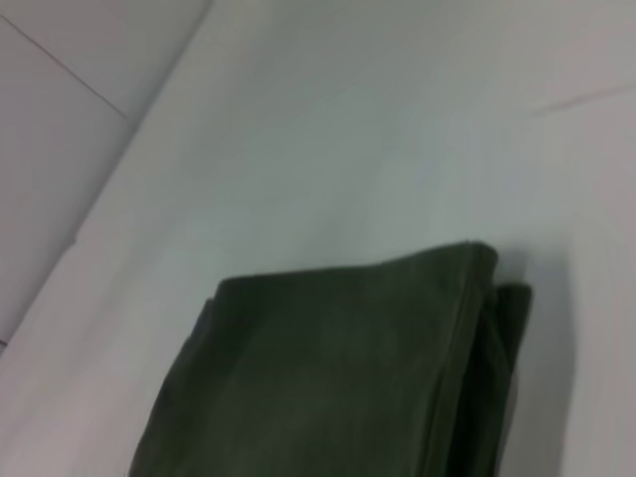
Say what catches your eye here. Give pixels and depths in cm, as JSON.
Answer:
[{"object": "folded shirt", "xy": [338, 378], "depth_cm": 30.8}]

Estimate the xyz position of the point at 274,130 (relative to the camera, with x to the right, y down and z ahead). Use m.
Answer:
(-0.050, -0.112, 0.613)

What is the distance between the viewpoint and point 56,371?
2.084ft

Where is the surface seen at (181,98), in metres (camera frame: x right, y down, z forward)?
(-0.208, -0.208, 0.886)

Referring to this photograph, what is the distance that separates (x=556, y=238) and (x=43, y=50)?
0.801m

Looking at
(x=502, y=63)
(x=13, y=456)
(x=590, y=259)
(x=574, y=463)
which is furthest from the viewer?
(x=13, y=456)

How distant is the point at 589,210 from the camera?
30.8 centimetres

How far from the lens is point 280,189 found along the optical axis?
0.534 meters

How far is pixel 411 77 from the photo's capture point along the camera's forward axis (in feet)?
1.631

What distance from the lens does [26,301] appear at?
0.824 meters

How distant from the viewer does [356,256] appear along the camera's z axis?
16.12 inches

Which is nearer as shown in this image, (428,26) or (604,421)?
(604,421)

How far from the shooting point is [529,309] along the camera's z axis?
0.298m

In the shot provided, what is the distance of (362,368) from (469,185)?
0.472 feet

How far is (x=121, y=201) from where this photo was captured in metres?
0.807

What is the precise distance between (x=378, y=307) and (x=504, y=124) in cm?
15.6

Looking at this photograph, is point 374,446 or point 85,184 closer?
point 374,446

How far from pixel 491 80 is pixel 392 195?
10.6 cm
